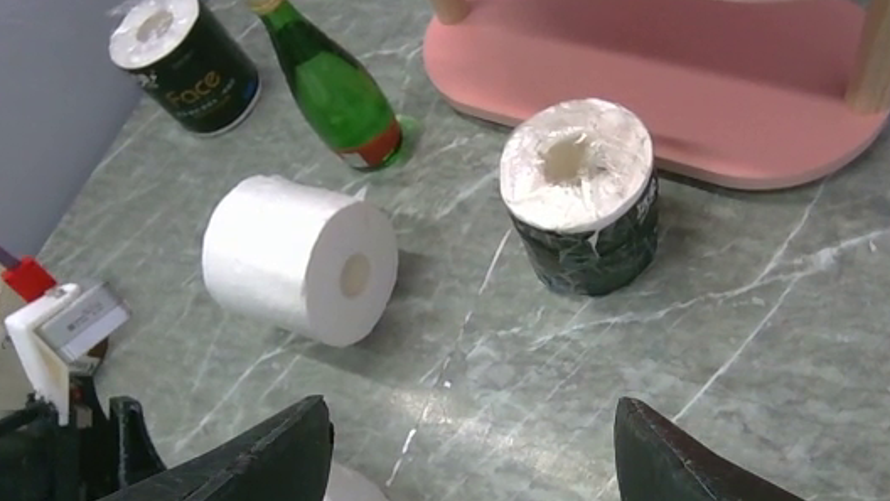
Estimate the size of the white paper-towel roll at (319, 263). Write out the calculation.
Actual size ≈ 14.3 cm
Edge pixels: (209, 225), (391, 289)
Size in pixels = √((391 - 209)² + (289 - 225)²) = 193 px
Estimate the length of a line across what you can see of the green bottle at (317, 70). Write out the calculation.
Actual size ≈ 5.2 cm
Edge pixels: (291, 90), (344, 51)
Size in pixels = √((344 - 291)² + (90 - 51)²) = 66 px
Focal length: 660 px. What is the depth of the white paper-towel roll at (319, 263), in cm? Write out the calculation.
Depth = focal length · actual size / size in pixels = 660 · 14.3 / 193 = 48.9 cm
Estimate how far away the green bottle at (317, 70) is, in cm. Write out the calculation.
Depth = focal length · actual size / size in pixels = 660 · 5.2 / 66 = 52.0 cm
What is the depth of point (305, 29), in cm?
49.0
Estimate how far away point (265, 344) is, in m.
0.569
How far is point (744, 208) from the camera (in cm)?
48.8
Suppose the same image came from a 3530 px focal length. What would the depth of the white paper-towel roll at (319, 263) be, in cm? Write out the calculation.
Depth = focal length · actual size / size in pixels = 3530 · 14.3 / 193 = 261.5 cm
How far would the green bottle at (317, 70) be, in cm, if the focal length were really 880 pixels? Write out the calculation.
Depth = focal length · actual size / size in pixels = 880 · 5.2 / 66 = 69.3 cm
